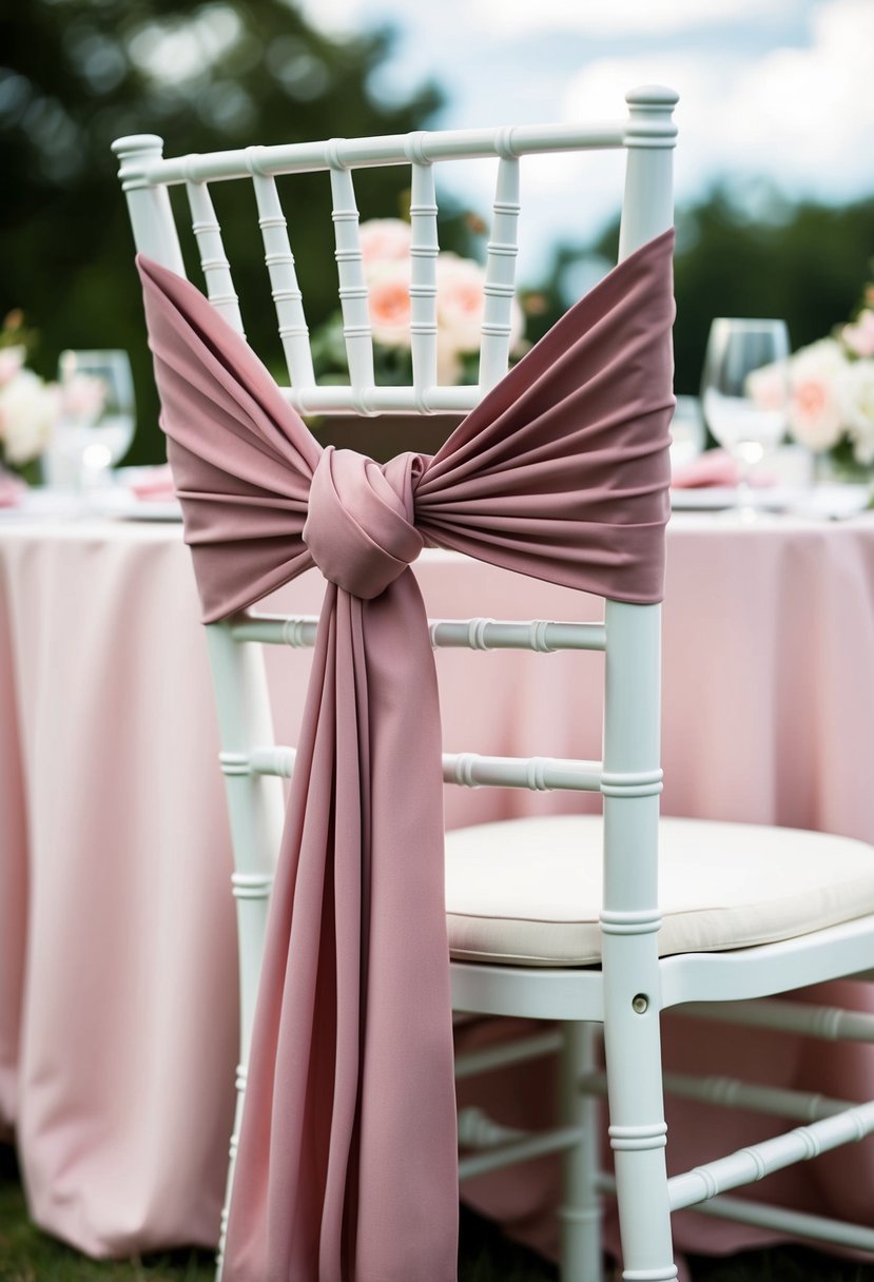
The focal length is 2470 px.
estimated 3D distance, the chair top rail near column 380, row 152 to the chair back near column 421, row 395: 0.18 m.
estimated 3D distance, the sash knot near column 363, row 520 to the pink napkin near column 712, row 472: 0.83 m.
the chair top rail near column 380, row 152 size along longest axis: 0.41 m.
